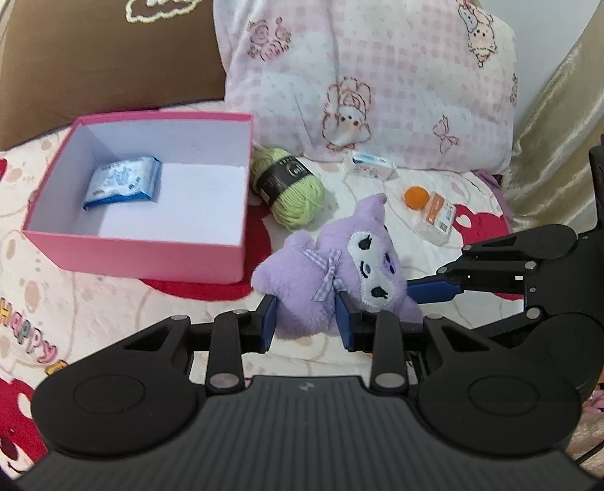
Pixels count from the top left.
What's the depth of the spot at (286, 178) in this frame? 37.6 centimeters or so.
What is the distance between the camera and the spot at (491, 216)? The camera is 52.0 centimeters from the spot at (491, 216).
camera to the spot at (432, 235) distance pls The camera is 44.7 centimeters from the spot at (432, 235).
What's the depth of the spot at (381, 56) in this frame? Maybe 40.4 centimeters.
Work out how far the spot at (381, 56) is from the spot at (223, 321). That's roughly 48.2 centimeters.
What's the spatial distance between the spot at (107, 161) and the spot at (432, 235)? Roughly 57.3 centimeters in a straight line.
How far is the spot at (392, 153) from me, looking through this camera? It's roughly 50.5 centimeters from the lens.
I'm trying to figure out if the spot at (107, 161) or the spot at (223, 321) is closer to the camera. Which? The spot at (223, 321) is nearer the lens.
